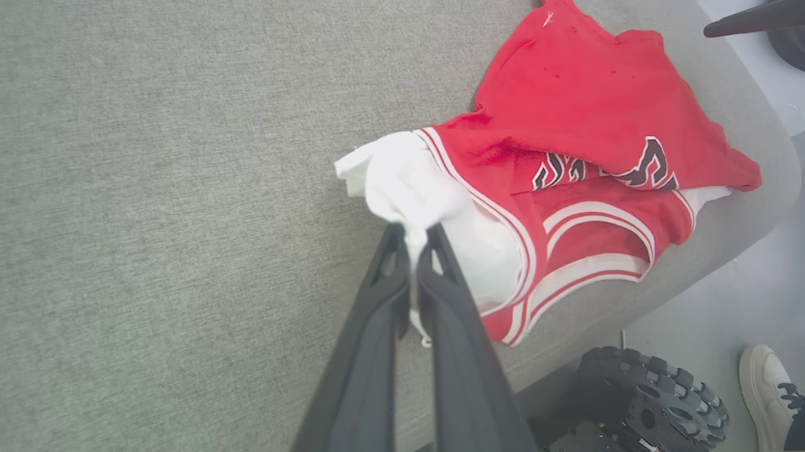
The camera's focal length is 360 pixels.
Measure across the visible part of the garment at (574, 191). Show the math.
Actual span ≈ 21.1 cm
Edge pixels: (480, 86), (646, 271)
Apparent span = sqrt((646 - 480)^2 + (271 - 86)^2) = 249 px
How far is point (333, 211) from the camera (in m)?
0.219
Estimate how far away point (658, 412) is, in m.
0.486
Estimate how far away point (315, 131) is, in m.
0.231
